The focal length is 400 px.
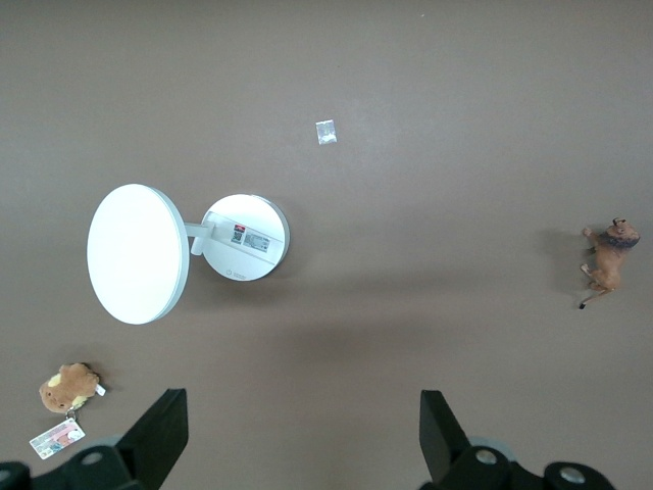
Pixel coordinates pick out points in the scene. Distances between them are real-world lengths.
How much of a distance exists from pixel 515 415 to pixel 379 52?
547 mm

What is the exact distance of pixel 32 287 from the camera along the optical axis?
596 millimetres

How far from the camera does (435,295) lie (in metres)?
0.559

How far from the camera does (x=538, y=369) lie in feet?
1.846

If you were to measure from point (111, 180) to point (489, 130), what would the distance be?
0.532 m

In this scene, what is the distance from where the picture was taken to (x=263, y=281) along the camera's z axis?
572mm

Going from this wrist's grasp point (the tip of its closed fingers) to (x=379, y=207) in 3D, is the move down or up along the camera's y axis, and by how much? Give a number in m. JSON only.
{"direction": "up", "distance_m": 0.120}

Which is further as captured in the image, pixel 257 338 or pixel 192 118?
pixel 257 338

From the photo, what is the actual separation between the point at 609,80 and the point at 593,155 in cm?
9.6

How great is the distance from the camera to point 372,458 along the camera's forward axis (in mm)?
597

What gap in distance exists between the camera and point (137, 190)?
0.320m

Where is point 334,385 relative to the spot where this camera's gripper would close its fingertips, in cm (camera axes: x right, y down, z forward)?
(1.7, 13.9, 42.1)

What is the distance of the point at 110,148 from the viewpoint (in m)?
0.561

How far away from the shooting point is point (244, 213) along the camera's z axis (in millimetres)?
528

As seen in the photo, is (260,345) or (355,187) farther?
(260,345)

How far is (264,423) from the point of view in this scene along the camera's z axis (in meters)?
0.601

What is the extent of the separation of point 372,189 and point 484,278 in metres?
0.199

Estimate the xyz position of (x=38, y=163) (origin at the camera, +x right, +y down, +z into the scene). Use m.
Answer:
(-0.424, -0.125, 0.570)

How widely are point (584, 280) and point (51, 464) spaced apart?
86.2cm

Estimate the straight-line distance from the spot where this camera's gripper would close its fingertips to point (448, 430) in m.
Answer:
0.065

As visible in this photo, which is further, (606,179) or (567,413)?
(567,413)

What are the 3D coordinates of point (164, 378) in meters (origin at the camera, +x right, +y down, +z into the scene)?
(-0.252, 0.197, 0.601)

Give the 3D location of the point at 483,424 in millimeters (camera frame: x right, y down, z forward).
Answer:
(226, 257, 578)

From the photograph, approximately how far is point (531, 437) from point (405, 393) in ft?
0.640

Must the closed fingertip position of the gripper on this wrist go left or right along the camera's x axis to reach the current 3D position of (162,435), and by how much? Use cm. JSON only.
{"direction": "left", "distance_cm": 4.5}
